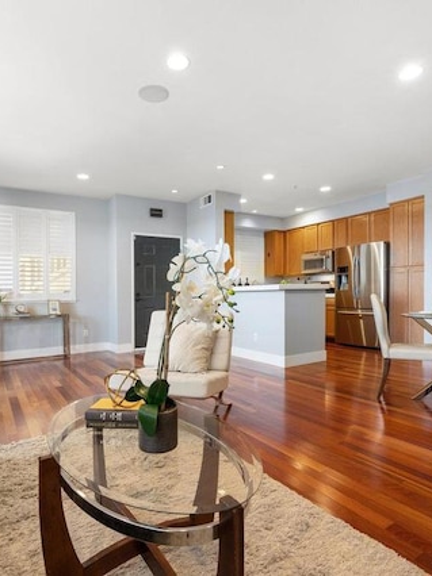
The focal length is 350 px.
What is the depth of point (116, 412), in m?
1.39
